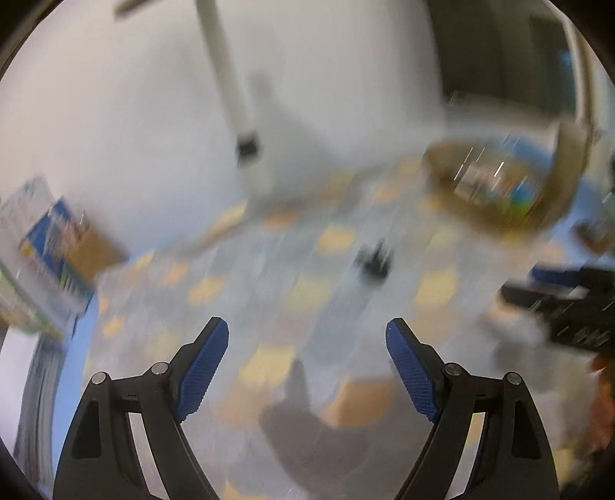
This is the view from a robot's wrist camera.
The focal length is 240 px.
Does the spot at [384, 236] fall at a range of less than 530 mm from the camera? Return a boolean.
True
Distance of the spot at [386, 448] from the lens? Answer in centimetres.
Around 12.4 cm
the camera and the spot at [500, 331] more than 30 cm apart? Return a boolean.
False
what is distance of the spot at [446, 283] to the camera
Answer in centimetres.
Around 22.2 cm
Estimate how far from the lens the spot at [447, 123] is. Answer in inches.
Around 16.1 in
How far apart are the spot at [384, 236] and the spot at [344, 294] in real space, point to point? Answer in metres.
Around 0.106 m
